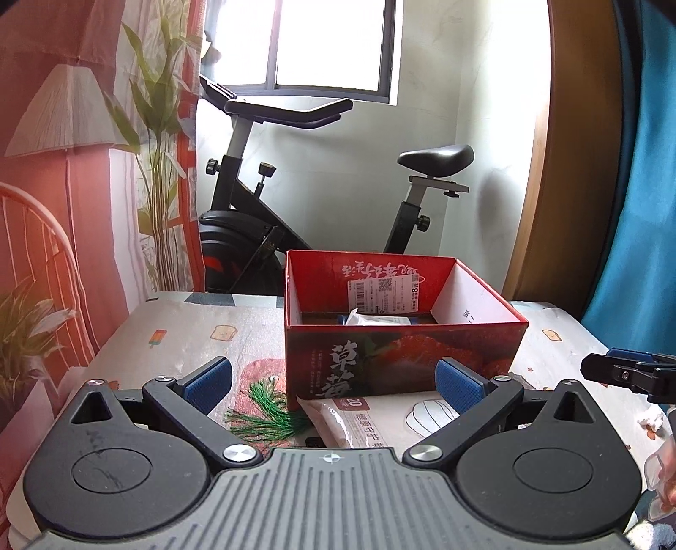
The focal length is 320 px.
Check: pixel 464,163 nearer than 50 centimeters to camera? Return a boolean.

false

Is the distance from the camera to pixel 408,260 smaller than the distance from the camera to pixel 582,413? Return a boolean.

false

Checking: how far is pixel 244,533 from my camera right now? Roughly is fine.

4 centimeters

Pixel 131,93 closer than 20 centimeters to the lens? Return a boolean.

false

